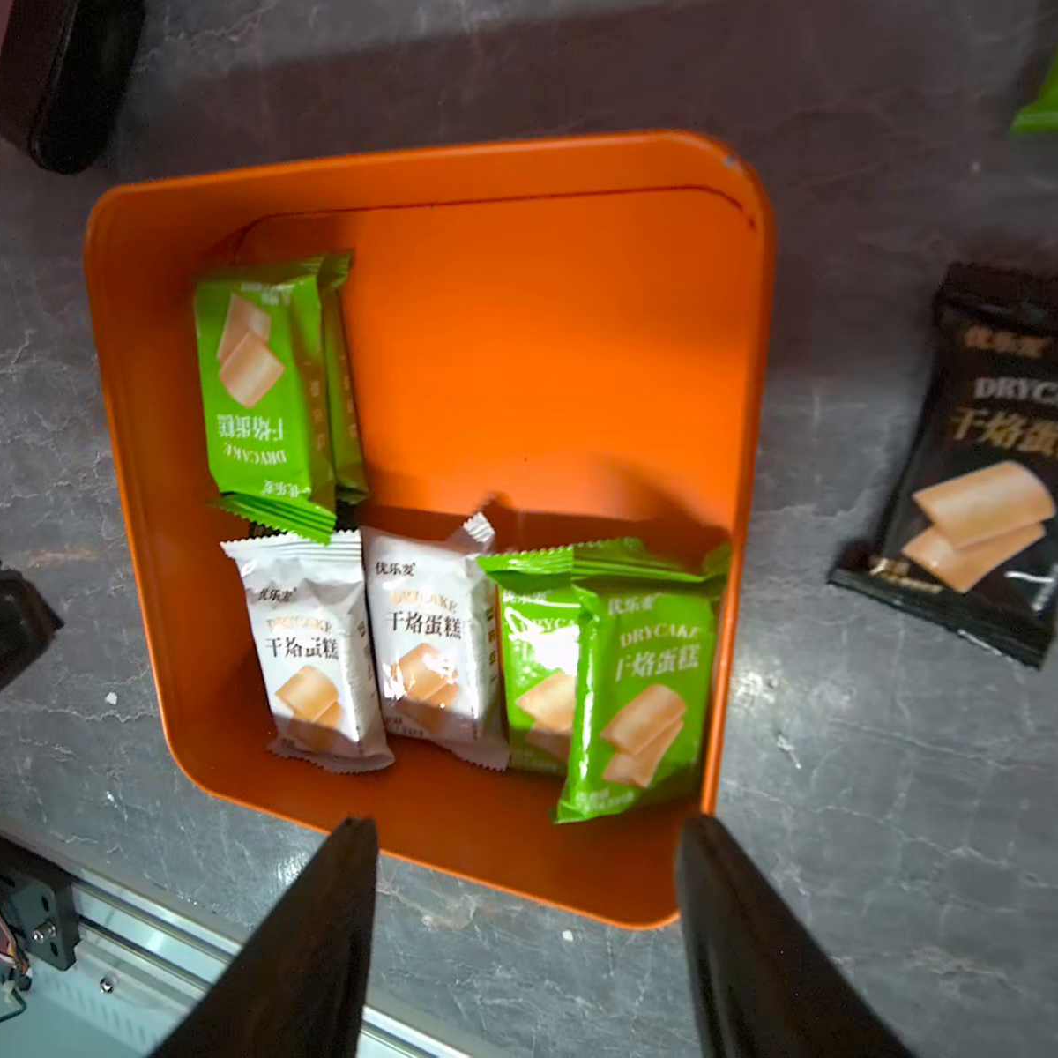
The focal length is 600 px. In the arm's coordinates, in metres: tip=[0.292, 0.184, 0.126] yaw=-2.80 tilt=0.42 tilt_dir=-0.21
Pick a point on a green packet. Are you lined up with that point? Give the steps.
Green packet: at (644, 604)
Going straight down, the gripper lands at: (623, 643)
Gap right in the picture ≈ 0.004 m
Gap up in the picture ≈ 0.009 m
Picture right, in the arm's axes = (cos(yaw), sin(yaw)) = (cos(-2.80), sin(-2.80)) = (-0.942, -0.335)
Picture up, in the arm's axes = (-sin(yaw), cos(yaw)) = (0.335, -0.942)
Move = gap right × picture right + gap up × picture up = 0.004 × (-0.942, -0.335) + 0.009 × (0.335, -0.942) = (-0.001, -0.010) m
Target = tip + move = (0.292, 0.184) + (-0.001, -0.010) = (0.291, 0.174) m
Distance to move = √((-0.001)² + (-0.010)²) = 0.010 m
Lined up (within 0.02 m)? 0.010 < 0.02, so yes
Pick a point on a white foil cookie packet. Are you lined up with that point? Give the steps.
White foil cookie packet: at (303, 578)
Going straight down, the gripper lands at: (623, 643)
Gap right in the picture ≈ -0.116 m
Gap up in the picture ≈ 0.000 m
Picture right, in the arm's axes = (cos(yaw), sin(yaw)) = (cos(-2.80), sin(-2.80)) = (-0.942, -0.335)
Picture up, in the arm's axes = (-sin(yaw), cos(yaw)) = (0.335, -0.942)
Move = gap right × picture right + gap up × picture up = -0.116 × (-0.942, -0.335) + 0.000 × (0.335, -0.942) = (0.109, 0.039) m
Target = tip + move = (0.292, 0.184) + (0.109, 0.039) = (0.401, 0.223) m
Distance to move = √(0.109² + 0.039²) = 0.116 m
Lined up (within 0.02 m)? 0.116 ≥ 0.02, so no
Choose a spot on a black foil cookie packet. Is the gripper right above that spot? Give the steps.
Black foil cookie packet: at (1055, 354)
Going straight down, the gripper lands at: (623, 643)
Gap right in the picture ≈ 0.093 m
Gap up in the picture ≈ 0.073 m
Picture right, in the arm's axes = (cos(yaw), sin(yaw)) = (cos(-2.80), sin(-2.80)) = (-0.942, -0.335)
Picture up, in the arm's axes = (-sin(yaw), cos(yaw)) = (0.335, -0.942)
Move = gap right × picture right + gap up × picture up = 0.093 × (-0.942, -0.335) + 0.073 × (0.335, -0.942) = (-0.063, -0.100) m
Target = tip + move = (0.292, 0.184) + (-0.063, -0.100) = (0.229, 0.084) m
Distance to move = √((-0.063)² + (-0.100)²) = 0.118 m
Lined up (within 0.02 m)? 0.118 ≥ 0.02, so no
